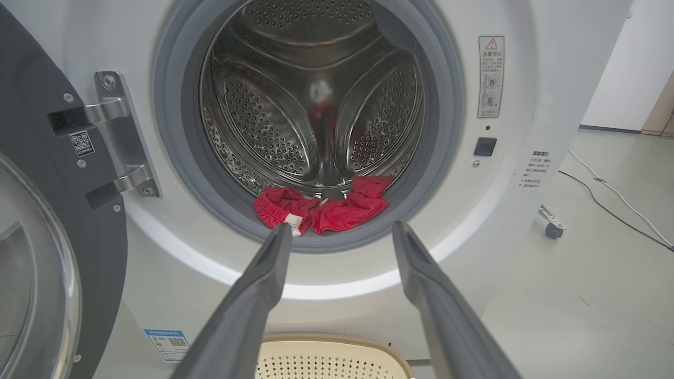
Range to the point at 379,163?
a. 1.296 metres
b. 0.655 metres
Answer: b
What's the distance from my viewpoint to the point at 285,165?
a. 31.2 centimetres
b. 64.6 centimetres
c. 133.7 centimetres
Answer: b
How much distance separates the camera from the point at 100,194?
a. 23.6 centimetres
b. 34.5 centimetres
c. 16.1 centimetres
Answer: a
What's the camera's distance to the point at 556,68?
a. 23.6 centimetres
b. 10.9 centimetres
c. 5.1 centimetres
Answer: a
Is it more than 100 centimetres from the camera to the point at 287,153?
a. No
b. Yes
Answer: a
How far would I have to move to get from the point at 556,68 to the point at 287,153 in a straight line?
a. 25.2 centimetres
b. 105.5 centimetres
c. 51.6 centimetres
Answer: c
